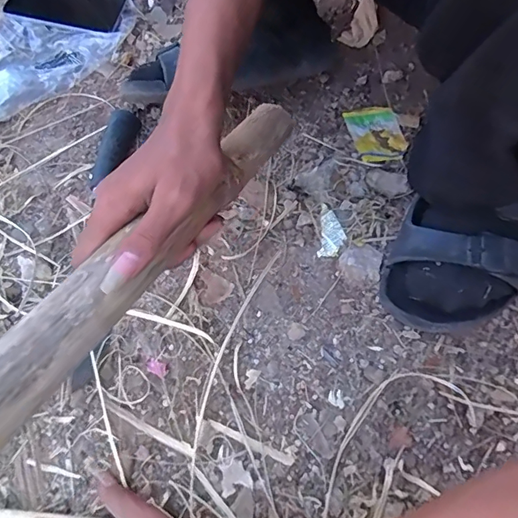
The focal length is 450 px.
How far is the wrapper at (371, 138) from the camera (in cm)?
51.3
